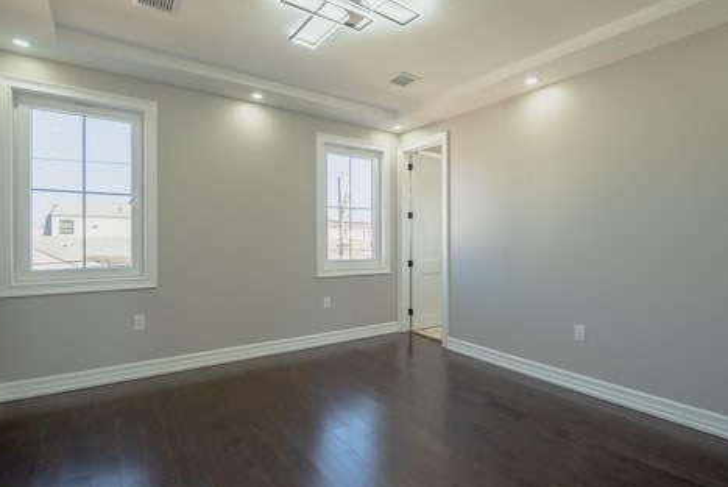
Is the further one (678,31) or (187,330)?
(187,330)

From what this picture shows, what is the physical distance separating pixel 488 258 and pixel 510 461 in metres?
2.13

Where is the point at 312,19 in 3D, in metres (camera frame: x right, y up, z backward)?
(-0.34, 1.48, -2.63)

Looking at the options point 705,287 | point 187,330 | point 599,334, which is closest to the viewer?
point 705,287

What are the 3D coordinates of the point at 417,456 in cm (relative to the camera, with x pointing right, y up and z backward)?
(30, -120, -223)

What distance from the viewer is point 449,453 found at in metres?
2.26

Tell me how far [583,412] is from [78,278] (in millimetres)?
3974

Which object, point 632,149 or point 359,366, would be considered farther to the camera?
point 359,366

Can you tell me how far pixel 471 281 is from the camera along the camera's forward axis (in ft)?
13.6

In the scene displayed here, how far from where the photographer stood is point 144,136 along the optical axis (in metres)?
3.49

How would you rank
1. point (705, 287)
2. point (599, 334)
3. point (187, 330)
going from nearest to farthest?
point (705, 287), point (599, 334), point (187, 330)

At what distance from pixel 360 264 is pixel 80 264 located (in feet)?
9.05

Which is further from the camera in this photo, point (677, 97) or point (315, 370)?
point (315, 370)

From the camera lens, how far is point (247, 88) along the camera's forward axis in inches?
143

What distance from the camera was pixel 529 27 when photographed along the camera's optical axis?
273 centimetres

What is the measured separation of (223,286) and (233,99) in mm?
1810

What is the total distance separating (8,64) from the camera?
2958 millimetres

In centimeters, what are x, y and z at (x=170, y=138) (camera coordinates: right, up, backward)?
(-171, 94, -356)

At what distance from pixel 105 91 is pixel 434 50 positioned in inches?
106

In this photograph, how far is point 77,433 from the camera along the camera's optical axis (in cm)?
249

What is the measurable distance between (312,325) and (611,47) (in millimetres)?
3653

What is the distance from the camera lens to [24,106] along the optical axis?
3.07 meters

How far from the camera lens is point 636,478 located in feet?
6.59
